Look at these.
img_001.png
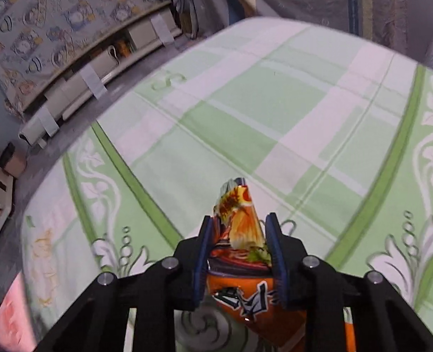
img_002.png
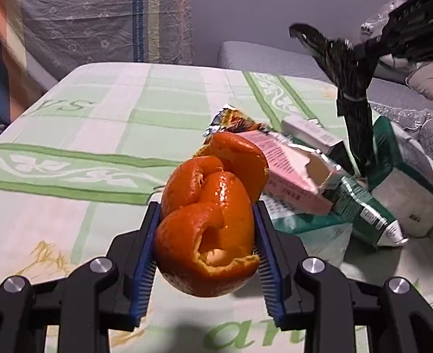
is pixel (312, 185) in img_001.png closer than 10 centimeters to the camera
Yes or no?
no
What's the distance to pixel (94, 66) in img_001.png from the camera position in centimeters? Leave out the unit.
158.8
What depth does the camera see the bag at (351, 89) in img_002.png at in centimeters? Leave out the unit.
28.7
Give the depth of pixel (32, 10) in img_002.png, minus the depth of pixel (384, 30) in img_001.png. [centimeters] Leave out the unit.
51.3
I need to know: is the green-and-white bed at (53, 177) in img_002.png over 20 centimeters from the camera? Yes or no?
yes
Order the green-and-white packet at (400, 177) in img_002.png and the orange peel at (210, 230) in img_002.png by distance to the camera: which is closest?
orange peel
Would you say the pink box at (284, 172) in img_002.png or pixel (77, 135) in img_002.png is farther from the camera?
pixel (77, 135) in img_002.png
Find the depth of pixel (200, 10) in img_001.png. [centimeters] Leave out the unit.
148.0
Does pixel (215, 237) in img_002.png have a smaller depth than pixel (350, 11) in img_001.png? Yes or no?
yes
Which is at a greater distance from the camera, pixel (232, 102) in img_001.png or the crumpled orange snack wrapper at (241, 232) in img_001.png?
pixel (232, 102) in img_001.png
